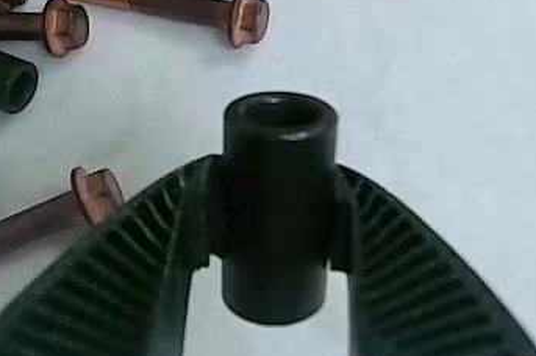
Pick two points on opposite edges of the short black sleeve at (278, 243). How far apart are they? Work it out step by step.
Actual size ≈ 4.6 cm
Edge pixels: (277, 325), (282, 93)
Apparent size = sqrt((282 - 277)^2 + (325 - 93)^2) = 232 px
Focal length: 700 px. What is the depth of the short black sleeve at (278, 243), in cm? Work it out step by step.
Distance from the camera = focal length * actual size / apparent size = 700 * 4.6 / 232 = 13.9 cm
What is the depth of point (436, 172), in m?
0.219
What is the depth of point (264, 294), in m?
0.136
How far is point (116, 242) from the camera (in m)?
0.110
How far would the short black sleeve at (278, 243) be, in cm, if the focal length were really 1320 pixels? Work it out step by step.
Distance from the camera = focal length * actual size / apparent size = 1320 * 4.6 / 232 = 26.2 cm
